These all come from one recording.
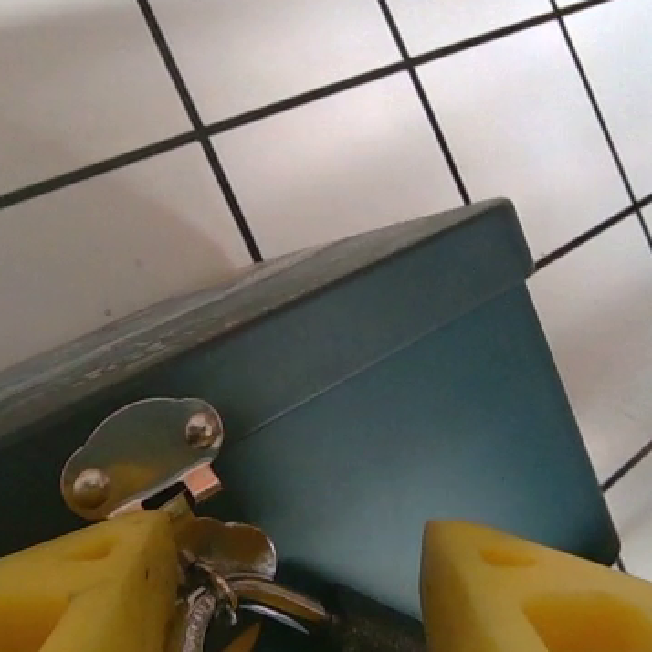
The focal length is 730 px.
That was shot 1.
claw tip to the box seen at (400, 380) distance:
3.5 cm.
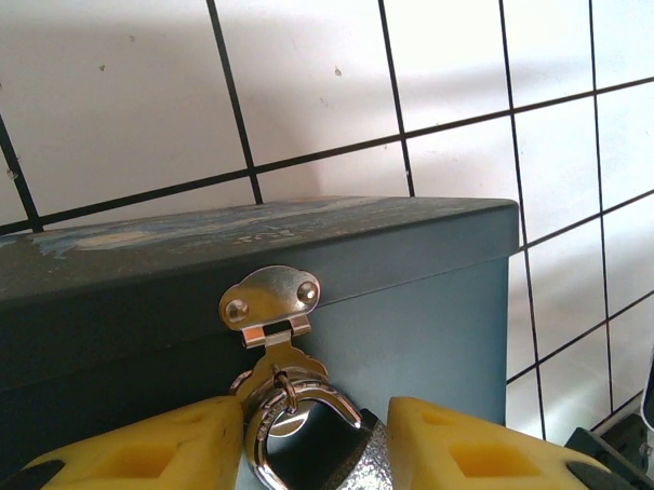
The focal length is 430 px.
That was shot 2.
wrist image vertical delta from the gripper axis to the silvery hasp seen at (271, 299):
Up: 2.6 cm.
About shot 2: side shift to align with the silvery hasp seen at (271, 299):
Left: 0.9 cm.
